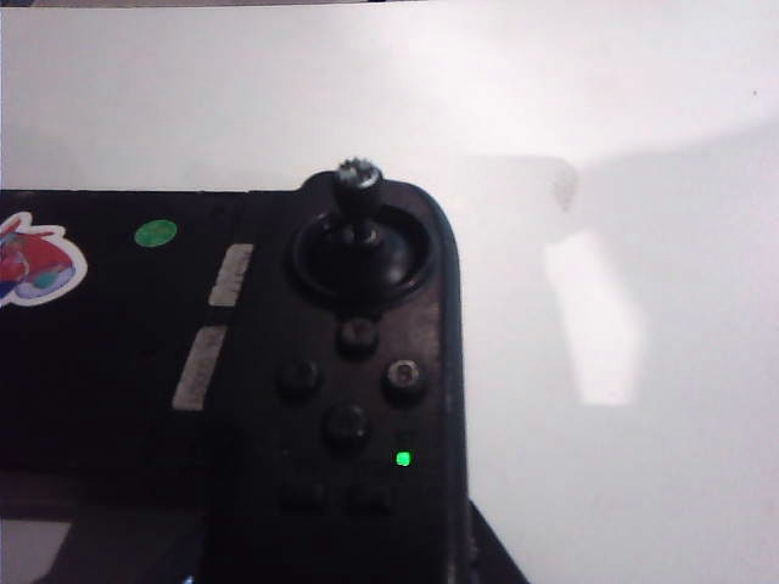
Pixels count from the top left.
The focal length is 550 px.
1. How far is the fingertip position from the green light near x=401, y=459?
Around 0.7 in
